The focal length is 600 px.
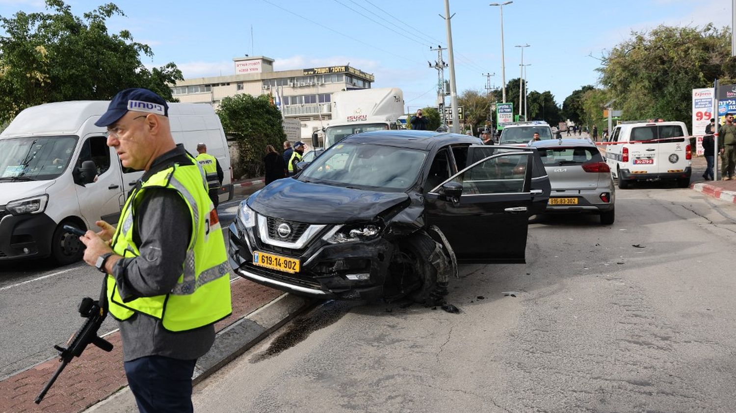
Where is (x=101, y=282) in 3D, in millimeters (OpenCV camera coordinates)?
(-3497, 997, 7832)

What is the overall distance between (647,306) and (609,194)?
211 inches

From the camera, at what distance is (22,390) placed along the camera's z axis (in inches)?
163

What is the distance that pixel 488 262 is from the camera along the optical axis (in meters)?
6.88

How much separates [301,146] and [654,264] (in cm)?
916

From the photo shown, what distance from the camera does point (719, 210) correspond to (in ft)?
42.8

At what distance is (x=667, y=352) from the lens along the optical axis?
4.80 m

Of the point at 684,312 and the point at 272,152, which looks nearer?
the point at 684,312

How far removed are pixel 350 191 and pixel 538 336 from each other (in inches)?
98.2

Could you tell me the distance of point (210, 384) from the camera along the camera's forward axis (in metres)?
4.46

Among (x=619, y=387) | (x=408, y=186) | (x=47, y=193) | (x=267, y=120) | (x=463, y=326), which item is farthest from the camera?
(x=267, y=120)

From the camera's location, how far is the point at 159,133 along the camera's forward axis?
2383mm

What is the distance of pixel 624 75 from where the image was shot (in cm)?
3191

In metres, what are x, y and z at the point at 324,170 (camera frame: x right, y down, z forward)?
(-0.55, -0.46, 7.51)

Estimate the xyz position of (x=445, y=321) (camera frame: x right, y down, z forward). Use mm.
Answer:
(752, 1122, 5812)

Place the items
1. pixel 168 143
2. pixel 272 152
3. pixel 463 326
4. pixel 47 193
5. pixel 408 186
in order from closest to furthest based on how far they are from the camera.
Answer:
1. pixel 168 143
2. pixel 463 326
3. pixel 408 186
4. pixel 47 193
5. pixel 272 152

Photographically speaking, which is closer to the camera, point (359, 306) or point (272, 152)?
point (359, 306)

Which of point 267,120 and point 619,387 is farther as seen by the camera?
point 267,120

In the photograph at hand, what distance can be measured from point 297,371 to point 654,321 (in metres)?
3.37

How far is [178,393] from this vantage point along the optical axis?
2.36m

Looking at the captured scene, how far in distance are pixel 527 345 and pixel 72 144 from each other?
7.65 m

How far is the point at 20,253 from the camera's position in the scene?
27.1 ft

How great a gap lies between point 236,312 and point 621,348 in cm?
353
